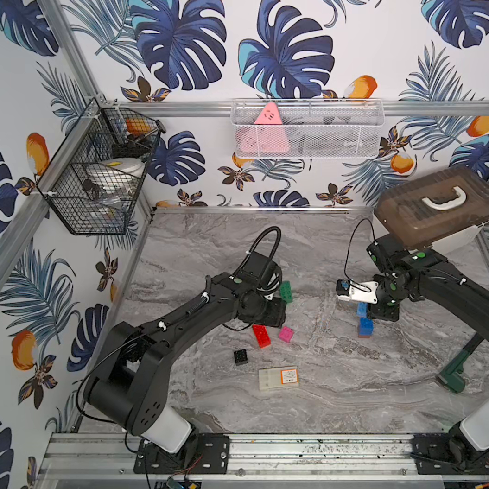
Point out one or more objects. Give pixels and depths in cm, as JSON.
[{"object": "dark green plastic piece", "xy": [451, 375], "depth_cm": 85.7}, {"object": "black small lego brick", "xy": [241, 356], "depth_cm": 88.5}, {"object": "aluminium front rail", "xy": [354, 458], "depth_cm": 76.7}, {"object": "brown lidded storage box", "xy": [419, 211], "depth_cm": 94.4}]
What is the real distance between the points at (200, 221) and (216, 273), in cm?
23.6
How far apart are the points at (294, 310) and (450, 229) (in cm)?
51.4
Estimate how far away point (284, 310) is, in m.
0.814
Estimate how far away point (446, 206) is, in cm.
95.3
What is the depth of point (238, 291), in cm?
62.6
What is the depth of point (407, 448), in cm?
77.3
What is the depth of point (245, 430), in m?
0.797
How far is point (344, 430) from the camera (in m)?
0.796
